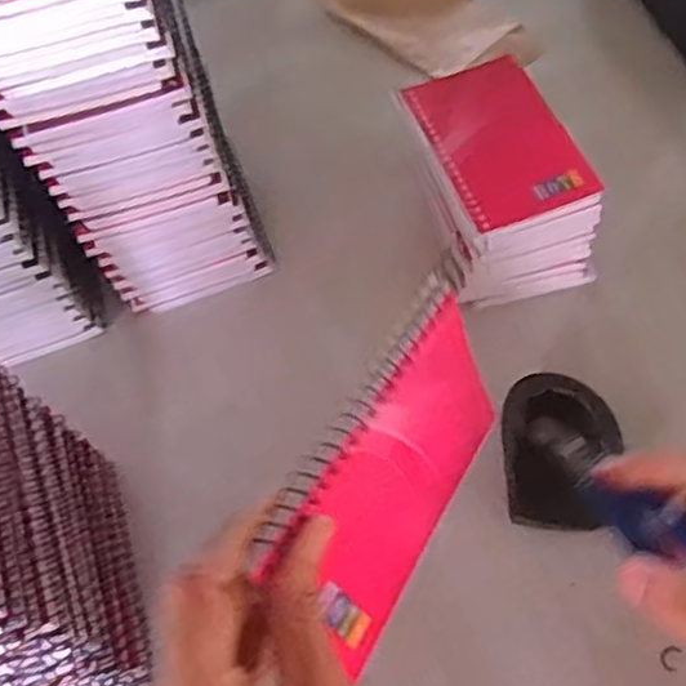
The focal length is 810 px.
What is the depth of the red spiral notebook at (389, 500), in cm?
31.2
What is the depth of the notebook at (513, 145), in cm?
51.1
